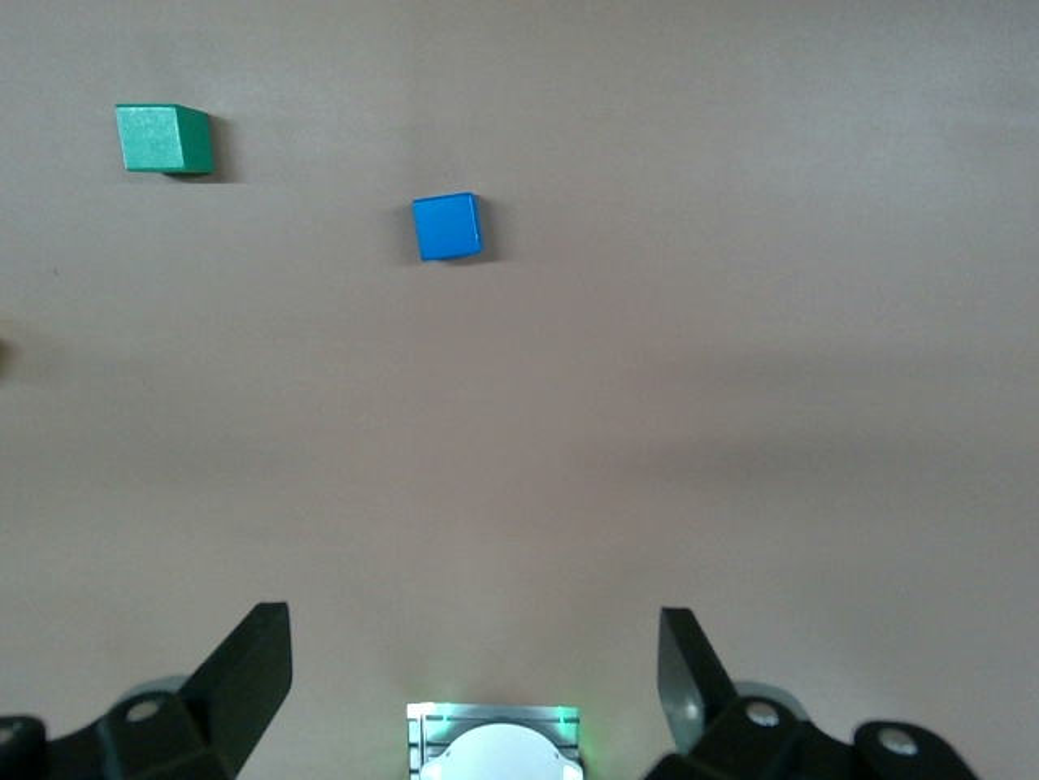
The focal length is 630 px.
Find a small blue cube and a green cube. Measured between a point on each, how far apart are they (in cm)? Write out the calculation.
Small blue cube: at (445, 218), depth ~ 51.4 cm
Green cube: at (164, 137), depth ~ 49.2 cm
Difference across the image ~ 22.8 cm
Depth difference = 51.4 - 49.2 = 2.2 cm
Distance = sqrt(difference across the image**2 + depth difference**2) = sqrt(22.8**2 + 2.2**2) = 22.9 cm
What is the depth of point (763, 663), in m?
0.69
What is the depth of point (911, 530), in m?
0.65
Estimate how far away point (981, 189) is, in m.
0.55
